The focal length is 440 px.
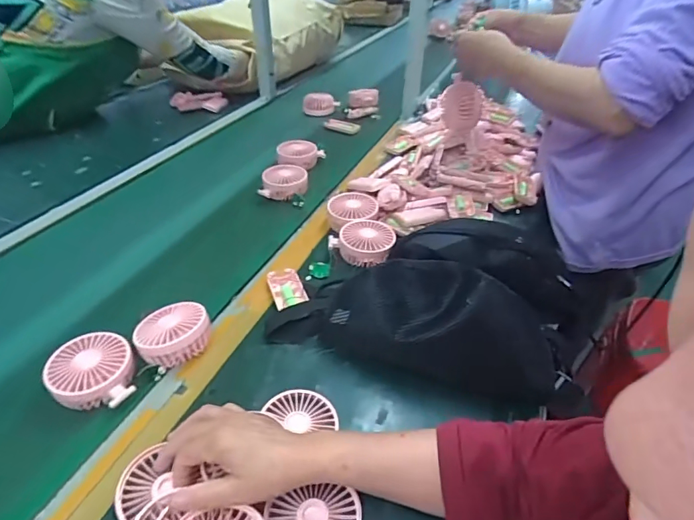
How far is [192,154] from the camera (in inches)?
39.13

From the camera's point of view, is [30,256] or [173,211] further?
[173,211]

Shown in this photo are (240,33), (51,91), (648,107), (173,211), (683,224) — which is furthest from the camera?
(240,33)

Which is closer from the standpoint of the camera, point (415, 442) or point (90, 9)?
point (415, 442)

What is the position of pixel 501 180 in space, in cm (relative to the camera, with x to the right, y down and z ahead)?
(30.5, -15.8, 86.6)

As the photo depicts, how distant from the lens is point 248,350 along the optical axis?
0.553 meters

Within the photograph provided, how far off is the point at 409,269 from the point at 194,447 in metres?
0.293

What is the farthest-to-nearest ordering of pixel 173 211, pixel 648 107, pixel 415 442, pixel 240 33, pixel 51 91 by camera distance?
pixel 240 33 > pixel 51 91 > pixel 173 211 > pixel 648 107 > pixel 415 442

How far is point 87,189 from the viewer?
845mm

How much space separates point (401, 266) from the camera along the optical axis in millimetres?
522

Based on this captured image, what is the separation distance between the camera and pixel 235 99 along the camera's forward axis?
120.6 cm

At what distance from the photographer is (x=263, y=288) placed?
2.057 ft

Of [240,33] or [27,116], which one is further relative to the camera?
[240,33]

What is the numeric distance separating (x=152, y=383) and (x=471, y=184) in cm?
62.8

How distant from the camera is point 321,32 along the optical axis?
4.744 ft

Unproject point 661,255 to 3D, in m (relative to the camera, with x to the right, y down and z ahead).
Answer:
(0.511, -0.007, 0.712)

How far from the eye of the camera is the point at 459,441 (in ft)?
1.333

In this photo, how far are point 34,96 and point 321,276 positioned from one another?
91.2 centimetres

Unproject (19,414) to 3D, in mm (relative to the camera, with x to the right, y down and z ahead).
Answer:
(-357, 169, 478)

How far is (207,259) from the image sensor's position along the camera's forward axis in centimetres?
75.3

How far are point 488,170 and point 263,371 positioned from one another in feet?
1.980

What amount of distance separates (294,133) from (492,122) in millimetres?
491

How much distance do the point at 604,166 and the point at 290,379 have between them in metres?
0.559
